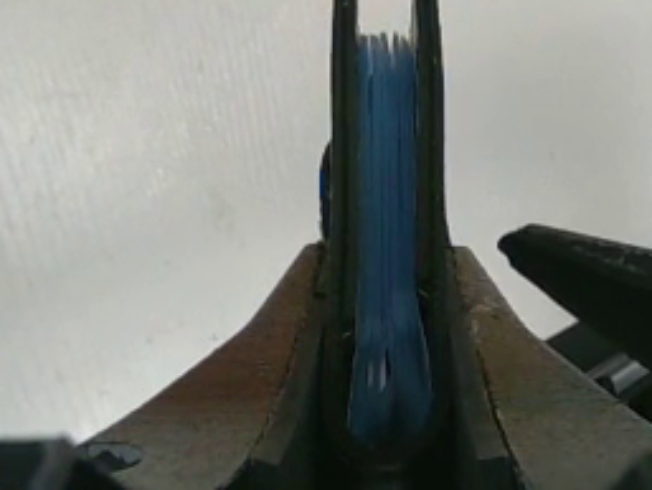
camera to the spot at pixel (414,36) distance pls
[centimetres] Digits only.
14.3

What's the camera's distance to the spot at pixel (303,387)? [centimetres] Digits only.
9.3

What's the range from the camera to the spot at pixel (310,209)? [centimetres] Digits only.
42.5

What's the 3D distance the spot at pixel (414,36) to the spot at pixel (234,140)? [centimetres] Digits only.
26.3

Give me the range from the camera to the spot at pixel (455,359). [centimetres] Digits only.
9.9

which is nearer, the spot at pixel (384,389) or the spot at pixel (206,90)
spot at pixel (384,389)

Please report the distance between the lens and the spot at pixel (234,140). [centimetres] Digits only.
40.1

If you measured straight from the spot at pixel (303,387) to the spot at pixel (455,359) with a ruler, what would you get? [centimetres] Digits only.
1.6

